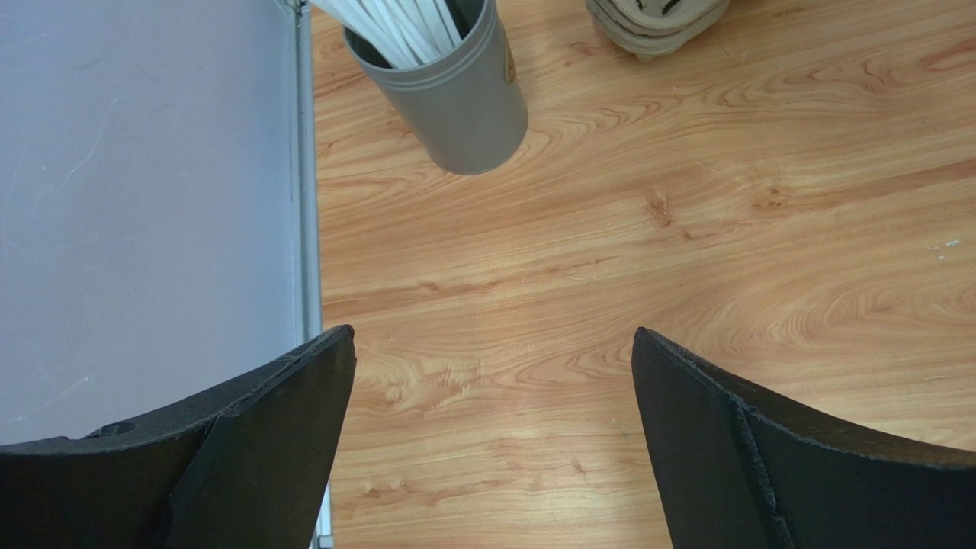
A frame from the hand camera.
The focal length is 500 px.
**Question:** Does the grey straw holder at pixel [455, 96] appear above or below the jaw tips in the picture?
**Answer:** Above

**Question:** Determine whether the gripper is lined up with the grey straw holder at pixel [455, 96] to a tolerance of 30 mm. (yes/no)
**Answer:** No

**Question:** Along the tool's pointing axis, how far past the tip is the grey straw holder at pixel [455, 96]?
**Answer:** About 24.9 cm

